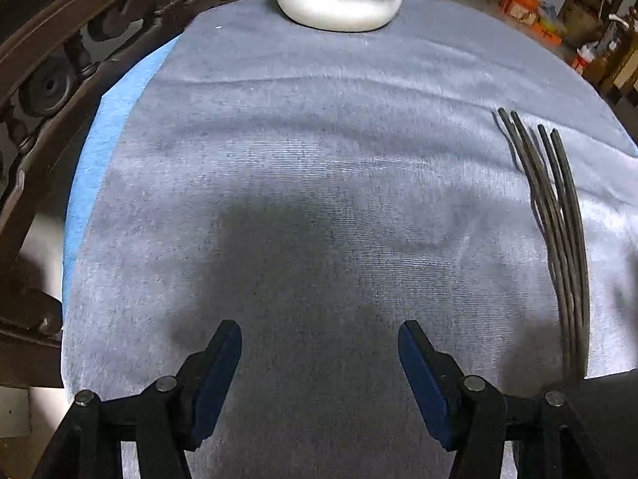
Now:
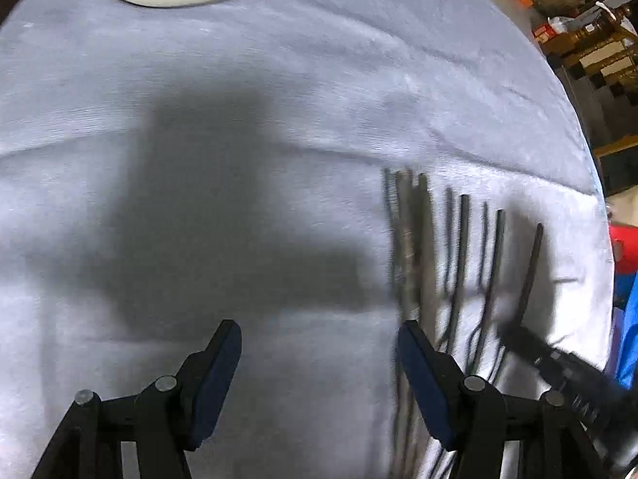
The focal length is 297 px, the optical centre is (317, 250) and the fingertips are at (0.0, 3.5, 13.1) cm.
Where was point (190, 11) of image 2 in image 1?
[351, 35]
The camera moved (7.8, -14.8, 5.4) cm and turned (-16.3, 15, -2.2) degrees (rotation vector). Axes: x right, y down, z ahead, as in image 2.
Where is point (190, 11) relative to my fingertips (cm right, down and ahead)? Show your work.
Match in image 1: (351, 35)
Lens distortion: too large to triangulate
Depth by eye ≈ 14.3 cm
Right of the camera ≈ -8.9 cm
Down from the camera ≈ -16.8 cm
From the fingertips = (right, down, depth) - fingertips = (-8.9, -16.8, 14.3) - (0.0, 3.5, 13.1) = (-8.9, -20.3, 1.2) cm
Between the fingers? no
